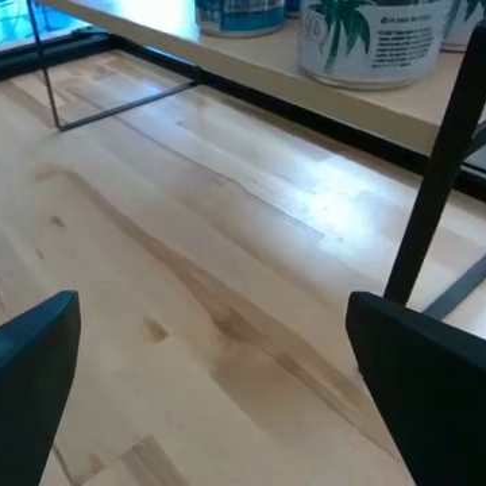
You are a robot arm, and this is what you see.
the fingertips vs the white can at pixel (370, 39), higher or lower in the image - lower
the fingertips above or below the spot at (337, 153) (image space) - below
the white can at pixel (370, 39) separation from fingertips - 12.0 centimeters
